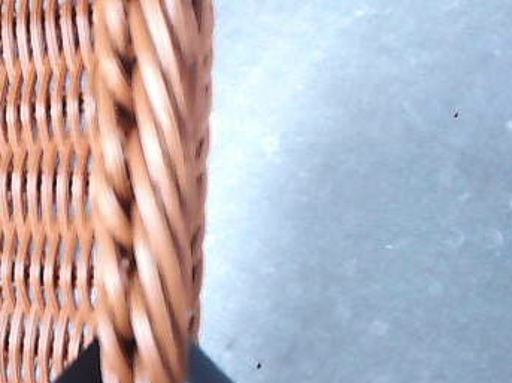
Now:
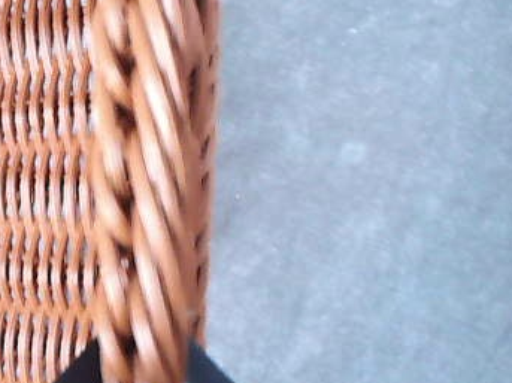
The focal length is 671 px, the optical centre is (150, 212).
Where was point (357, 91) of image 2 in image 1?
[386, 287]
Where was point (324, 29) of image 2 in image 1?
[370, 238]
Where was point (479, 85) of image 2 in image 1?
[464, 304]
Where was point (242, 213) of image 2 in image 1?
[298, 351]
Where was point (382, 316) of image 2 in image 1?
out of view
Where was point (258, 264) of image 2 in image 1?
out of view
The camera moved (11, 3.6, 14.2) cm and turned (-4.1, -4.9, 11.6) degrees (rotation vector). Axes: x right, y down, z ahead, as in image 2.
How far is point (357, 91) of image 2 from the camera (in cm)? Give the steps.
Match in image 1: (386, 287)
Lens distortion: small
Without the rotation = (386, 287) rotated by (4.1, 4.9, -11.6) degrees = (457, 184)
Parallax in x = 457 − 357 = 100 px
Pixels from centre = 457 − 150 = 307 px
Depth = (focal length × move right − pixels from centre × move ahead) ÷ parallax = (671 × 11 − 307 × 14.2) ÷ 100 = (7381 − 4359.4) ÷ 100 = 3021.6 ÷ 100 = 30.2 cm
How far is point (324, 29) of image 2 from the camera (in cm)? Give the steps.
Match in image 1: (370, 238)
Lens distortion: small
Without the rotation = (370, 238) rotated by (4.1, 4.9, -11.6) degrees = (432, 138)
Parallax in y = 138 − 29 = 109 px
Pixels from centre = 138 − 212 = -74 px
Depth = (focal length × move down − pixels from centre × move ahead) ÷ parallax = (671 × 3.6 − (-74) × 14.2) ÷ 109 = (2415.6 − (-1050.8)) ÷ 109 = 3466.4 ÷ 109 = 31.8 cm
